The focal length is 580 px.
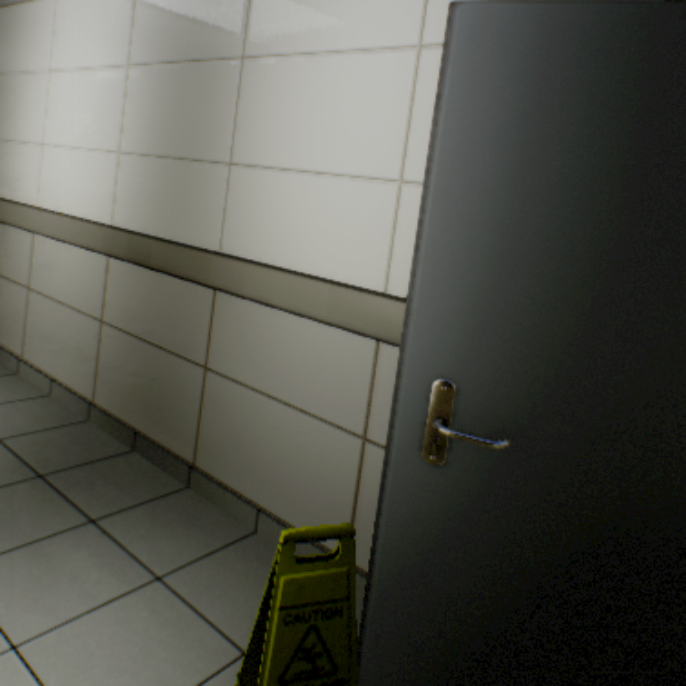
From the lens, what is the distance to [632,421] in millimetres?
1368

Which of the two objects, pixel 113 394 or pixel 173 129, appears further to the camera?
pixel 113 394

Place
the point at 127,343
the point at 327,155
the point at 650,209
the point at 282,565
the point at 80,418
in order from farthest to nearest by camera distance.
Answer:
the point at 80,418 > the point at 127,343 > the point at 327,155 > the point at 282,565 > the point at 650,209

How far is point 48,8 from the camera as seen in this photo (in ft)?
12.3

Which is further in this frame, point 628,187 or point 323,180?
point 323,180

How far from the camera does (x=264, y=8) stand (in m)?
2.46

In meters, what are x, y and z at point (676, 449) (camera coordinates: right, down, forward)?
(0.76, 0.23, 1.34)

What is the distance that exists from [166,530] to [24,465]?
924mm

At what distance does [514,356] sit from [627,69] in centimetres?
73

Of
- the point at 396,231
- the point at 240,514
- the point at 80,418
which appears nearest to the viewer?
the point at 396,231

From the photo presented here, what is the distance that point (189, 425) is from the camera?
307 centimetres

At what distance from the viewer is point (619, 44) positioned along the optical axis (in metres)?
1.22

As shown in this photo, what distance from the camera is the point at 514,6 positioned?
1293 millimetres

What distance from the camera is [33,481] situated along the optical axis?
2962 millimetres

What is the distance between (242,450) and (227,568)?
50 centimetres

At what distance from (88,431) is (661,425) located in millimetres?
3123

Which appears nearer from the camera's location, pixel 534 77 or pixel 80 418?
pixel 534 77

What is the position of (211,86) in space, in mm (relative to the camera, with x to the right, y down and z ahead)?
(-650, -1274, 2741)

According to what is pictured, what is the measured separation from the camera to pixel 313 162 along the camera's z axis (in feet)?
7.76

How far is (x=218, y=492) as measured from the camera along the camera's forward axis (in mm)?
2926

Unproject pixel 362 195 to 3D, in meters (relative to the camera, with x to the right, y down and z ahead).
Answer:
(0.08, -0.59, 2.22)

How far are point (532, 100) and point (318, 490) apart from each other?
178 centimetres

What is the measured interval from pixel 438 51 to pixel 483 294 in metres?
1.04
